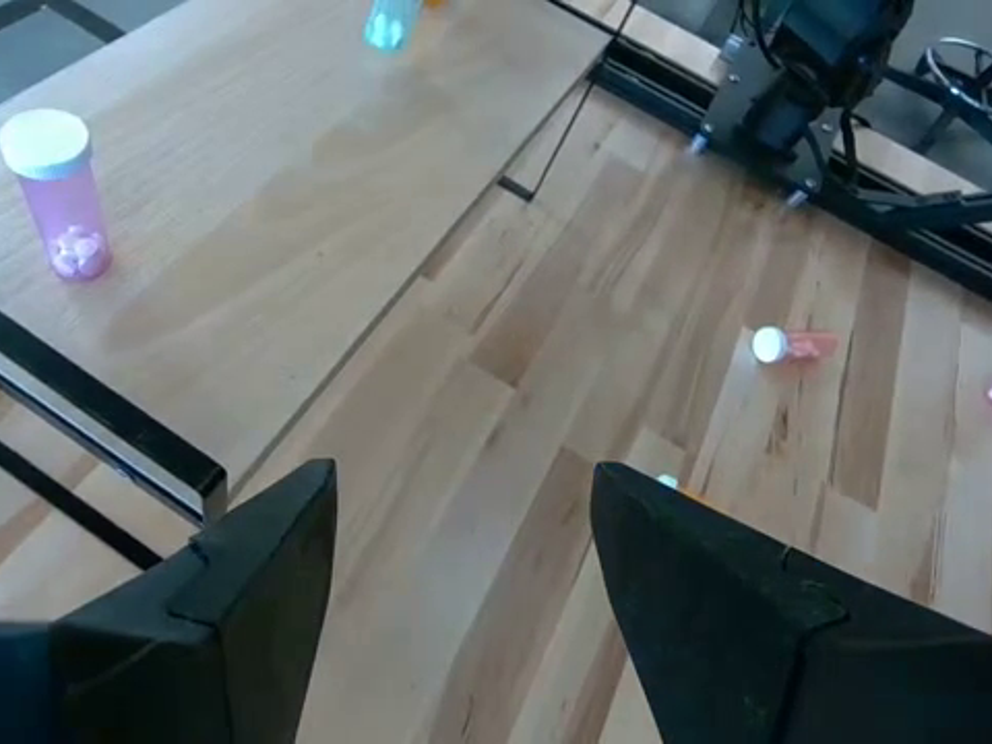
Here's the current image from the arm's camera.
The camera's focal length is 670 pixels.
A grasp on the pink bottle at (42, 135) requires a jaw opening of about two centimetres.
End to end, the pink bottle at (42, 135) spans about six centimetres.
